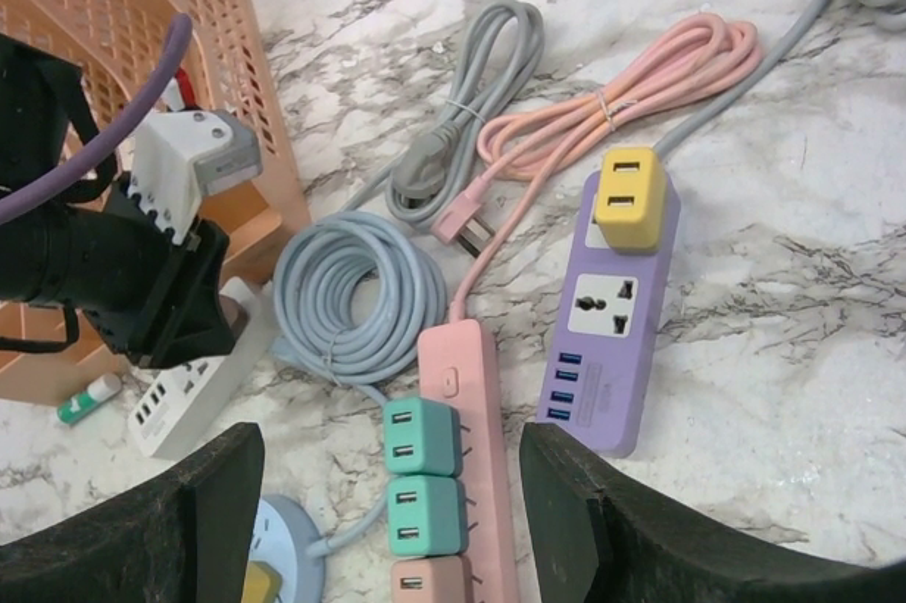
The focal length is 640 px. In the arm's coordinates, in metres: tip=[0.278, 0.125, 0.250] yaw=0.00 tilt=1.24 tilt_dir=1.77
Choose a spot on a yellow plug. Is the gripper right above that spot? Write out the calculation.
Yellow plug: at (631, 194)
Where the gripper would land: (625, 505)
Gap right in the image ≈ 0.036 m
Gap up in the image ≈ 0.138 m
Image right, in the arm's axes = (cos(yaw), sin(yaw)) = (cos(0.00), sin(0.00)) = (1.000, 0.000)
Image up, in the arm's axes = (-sin(yaw), cos(yaw)) = (0.000, 1.000)
Move = gap right × image right + gap up × image up = 0.036 × (1.000, 0.000) + 0.138 × (0.000, 1.000) = (0.036, 0.138) m
Goal = tip + move = (0.278, 0.125) + (0.036, 0.138) = (0.314, 0.263) m
Length of the move = √(0.036² + 0.138²) = 0.143 m
Lined up (within 0.02 m)? 0.143 ≥ 0.02, so no
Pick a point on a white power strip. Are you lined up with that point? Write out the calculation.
White power strip: at (190, 393)
Where the gripper would land: (625, 505)
Gap right in the image ≈ -0.313 m
Gap up in the image ≈ 0.099 m
Image right, in the arm's axes = (cos(yaw), sin(yaw)) = (cos(0.00), sin(0.00)) = (1.000, 0.000)
Image up, in the arm's axes = (-sin(yaw), cos(yaw)) = (0.000, 1.000)
Move = gap right × image right + gap up × image up = -0.313 × (1.000, 0.000) + 0.099 × (0.000, 1.000) = (-0.313, 0.099) m
Goal = tip + move = (0.278, 0.125) + (-0.313, 0.099) = (-0.035, 0.224) m
Length of the move = √((-0.313)² + 0.099²) = 0.328 m
Lined up (within 0.02 m)? 0.328 ≥ 0.02, so no
